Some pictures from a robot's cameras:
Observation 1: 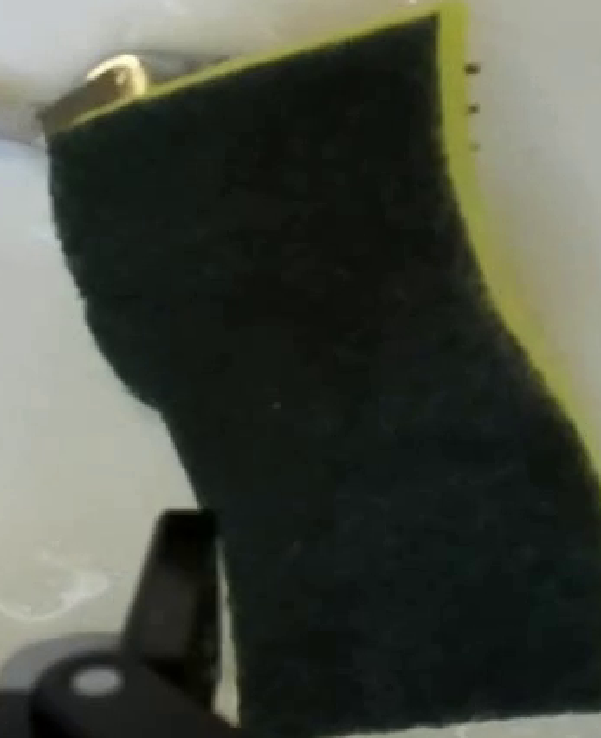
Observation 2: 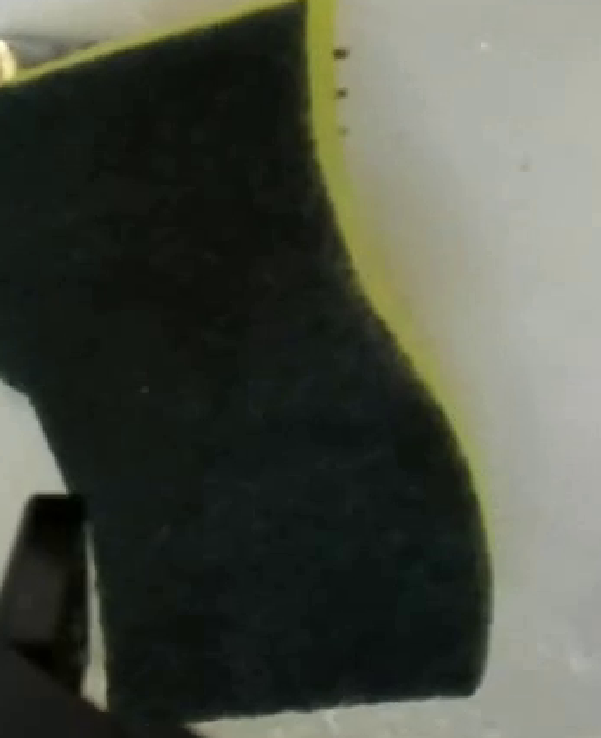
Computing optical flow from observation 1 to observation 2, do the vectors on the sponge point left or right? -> left
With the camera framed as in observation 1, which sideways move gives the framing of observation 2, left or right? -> right
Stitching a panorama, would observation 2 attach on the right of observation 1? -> yes
